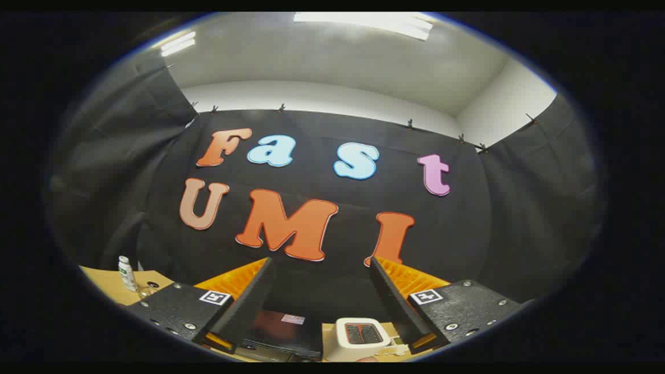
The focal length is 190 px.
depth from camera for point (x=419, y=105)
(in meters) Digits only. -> 2.297
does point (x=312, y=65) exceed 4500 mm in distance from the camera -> no
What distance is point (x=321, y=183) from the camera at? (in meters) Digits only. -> 0.813
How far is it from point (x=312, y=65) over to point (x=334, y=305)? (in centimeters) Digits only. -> 275.0
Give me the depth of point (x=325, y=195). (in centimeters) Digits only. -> 78.9
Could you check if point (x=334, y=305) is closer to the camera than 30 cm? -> no
